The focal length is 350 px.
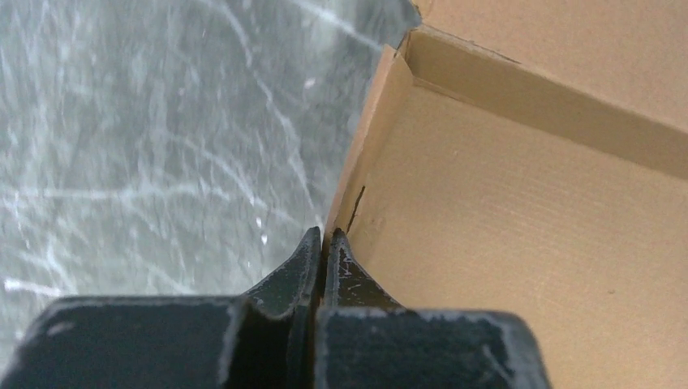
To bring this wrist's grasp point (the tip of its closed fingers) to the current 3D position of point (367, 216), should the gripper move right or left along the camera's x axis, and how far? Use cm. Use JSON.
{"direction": "right", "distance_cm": 2.0}

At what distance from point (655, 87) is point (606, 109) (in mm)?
22

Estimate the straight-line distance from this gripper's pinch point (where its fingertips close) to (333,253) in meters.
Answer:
0.04

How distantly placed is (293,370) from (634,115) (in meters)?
0.19

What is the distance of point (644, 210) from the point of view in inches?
6.97

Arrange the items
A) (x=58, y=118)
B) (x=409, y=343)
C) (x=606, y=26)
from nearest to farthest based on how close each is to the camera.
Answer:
(x=409, y=343), (x=606, y=26), (x=58, y=118)

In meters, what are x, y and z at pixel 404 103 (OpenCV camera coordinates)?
(0.032, -0.049, 0.185)

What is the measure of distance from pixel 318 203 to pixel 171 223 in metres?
0.09

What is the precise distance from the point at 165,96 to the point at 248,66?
0.05 m

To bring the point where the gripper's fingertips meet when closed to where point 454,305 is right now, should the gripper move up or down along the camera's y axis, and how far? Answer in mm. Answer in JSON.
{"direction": "down", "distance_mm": 44}

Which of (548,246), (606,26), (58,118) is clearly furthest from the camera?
(58,118)

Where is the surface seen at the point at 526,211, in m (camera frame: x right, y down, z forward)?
(0.098, 0.008, 0.185)

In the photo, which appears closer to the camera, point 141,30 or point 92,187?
point 141,30

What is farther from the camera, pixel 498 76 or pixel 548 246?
pixel 548 246

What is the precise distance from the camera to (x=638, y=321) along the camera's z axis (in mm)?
187

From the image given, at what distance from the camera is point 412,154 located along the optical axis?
0.621ft

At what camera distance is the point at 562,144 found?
0.584 ft

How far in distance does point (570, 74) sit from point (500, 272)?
10.5 cm

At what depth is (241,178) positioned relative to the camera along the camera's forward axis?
204mm

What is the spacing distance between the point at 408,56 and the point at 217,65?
106mm

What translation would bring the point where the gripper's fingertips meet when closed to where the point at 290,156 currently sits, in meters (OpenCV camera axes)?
(-0.023, -0.040, 0.048)

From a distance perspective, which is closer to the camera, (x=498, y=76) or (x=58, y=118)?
(x=498, y=76)

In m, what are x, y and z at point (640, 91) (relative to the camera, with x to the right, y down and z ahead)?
(0.139, -0.049, 0.161)

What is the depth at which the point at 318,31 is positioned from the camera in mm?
183

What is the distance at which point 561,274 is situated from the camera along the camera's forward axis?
188 millimetres

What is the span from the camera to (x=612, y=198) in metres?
0.18

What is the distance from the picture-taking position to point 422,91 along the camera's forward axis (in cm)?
18.3
